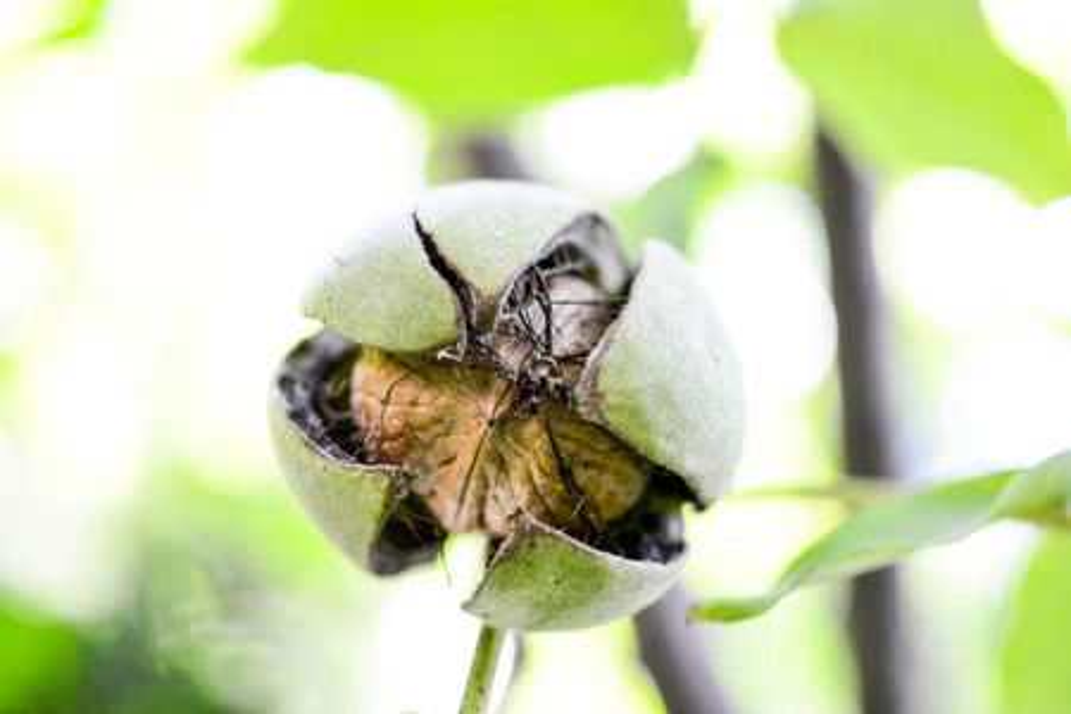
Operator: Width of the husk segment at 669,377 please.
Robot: The husk segment at 669,377: about 1.8 cm.
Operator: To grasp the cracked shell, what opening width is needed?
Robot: Around 5.0 cm across.
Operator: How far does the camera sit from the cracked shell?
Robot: Estimated at 16.7 cm.
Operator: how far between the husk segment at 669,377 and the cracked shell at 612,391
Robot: Around 0.7 cm, point to point.
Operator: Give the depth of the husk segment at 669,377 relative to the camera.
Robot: It's 17.0 cm away.
